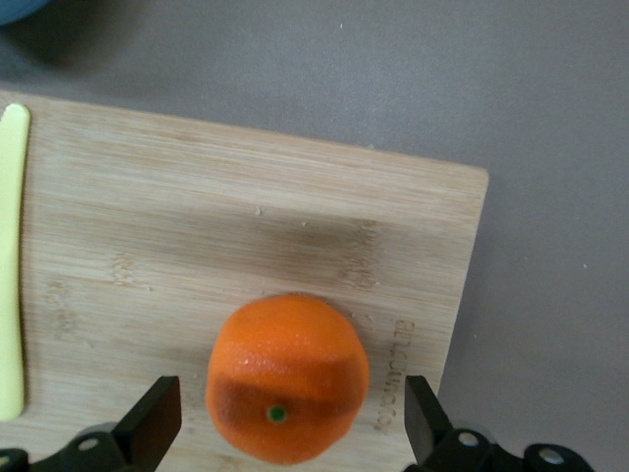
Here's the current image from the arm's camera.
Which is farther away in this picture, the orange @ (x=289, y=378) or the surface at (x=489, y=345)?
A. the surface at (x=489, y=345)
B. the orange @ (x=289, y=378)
A
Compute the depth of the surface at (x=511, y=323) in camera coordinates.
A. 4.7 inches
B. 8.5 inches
B
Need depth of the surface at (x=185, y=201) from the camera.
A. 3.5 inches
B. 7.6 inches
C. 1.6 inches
B
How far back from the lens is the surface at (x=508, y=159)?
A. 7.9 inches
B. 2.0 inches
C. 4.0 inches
A
